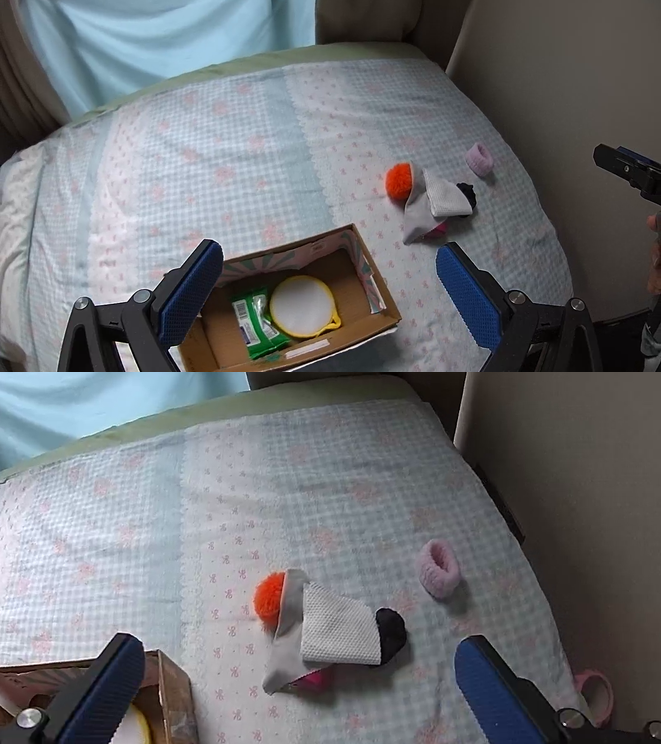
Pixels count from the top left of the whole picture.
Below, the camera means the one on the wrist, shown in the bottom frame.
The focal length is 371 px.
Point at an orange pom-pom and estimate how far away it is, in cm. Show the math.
Position in the image: (270, 594)
Endpoints: (264, 624), (271, 574)
Apparent span = √((271 - 264)² + (624 - 574)²) = 50 px
Physical span ≈ 7.0 cm
Distance = focal length · physical span / apparent span = 371 · 7.0 / 50 = 51.9 cm
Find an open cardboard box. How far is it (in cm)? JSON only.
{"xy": [182, 730], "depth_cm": 38.0}
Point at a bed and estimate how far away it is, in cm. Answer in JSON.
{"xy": [116, 544], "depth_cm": 63.2}
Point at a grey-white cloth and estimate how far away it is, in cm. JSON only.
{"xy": [327, 634], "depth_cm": 43.8}
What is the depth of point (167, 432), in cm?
80.7
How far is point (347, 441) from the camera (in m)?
0.708
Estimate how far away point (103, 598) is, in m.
0.567
